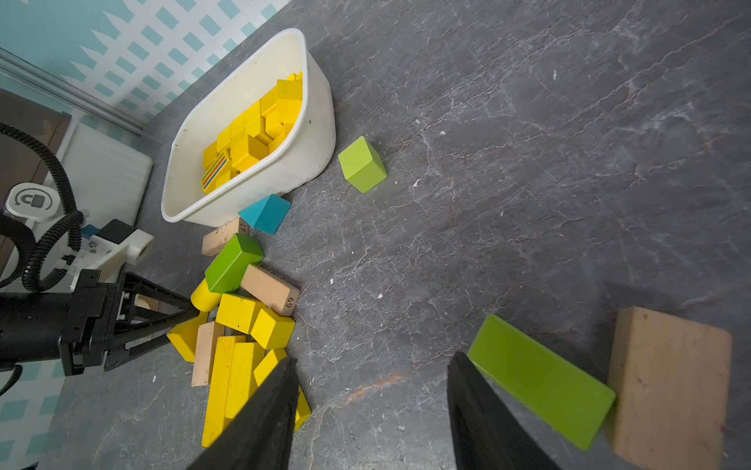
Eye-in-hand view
If you use the green brick near 567,397 as a reference, is the white tub near 301,157 on the left or the right in the photo?
=> Left.
From where the camera sits, is the green cube near 363,170 closer or farther than the green brick near 567,397?
=> Farther.
In the wrist camera image, which vertical direction is the green cube near 363,170 from the green brick near 567,397? Reply with down or up.
=> Up.
